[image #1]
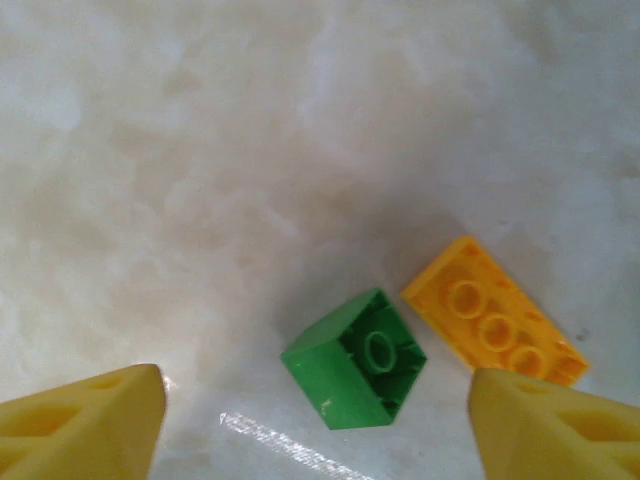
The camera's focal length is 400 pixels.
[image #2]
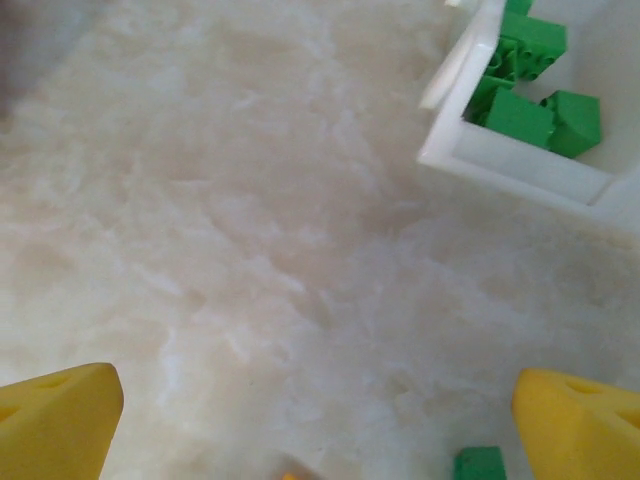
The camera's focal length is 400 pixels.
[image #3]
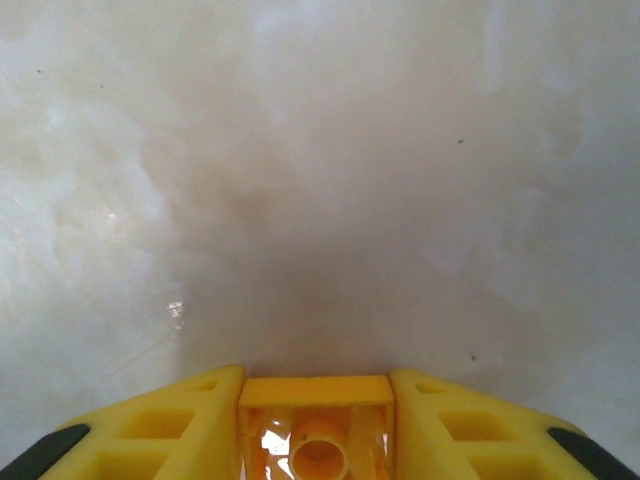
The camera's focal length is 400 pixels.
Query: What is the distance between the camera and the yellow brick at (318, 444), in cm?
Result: 8.5 cm.
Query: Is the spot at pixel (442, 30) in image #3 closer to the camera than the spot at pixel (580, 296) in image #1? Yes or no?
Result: Yes.
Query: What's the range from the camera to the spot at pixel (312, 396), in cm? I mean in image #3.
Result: 8.3 cm.
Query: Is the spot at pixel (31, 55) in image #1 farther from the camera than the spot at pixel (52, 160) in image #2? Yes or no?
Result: No.
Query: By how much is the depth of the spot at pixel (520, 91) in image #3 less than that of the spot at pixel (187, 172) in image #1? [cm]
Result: 6.3 cm.
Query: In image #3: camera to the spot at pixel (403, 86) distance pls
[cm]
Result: 7.9 cm.
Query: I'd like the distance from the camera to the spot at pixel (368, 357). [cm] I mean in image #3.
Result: 9.2 cm.
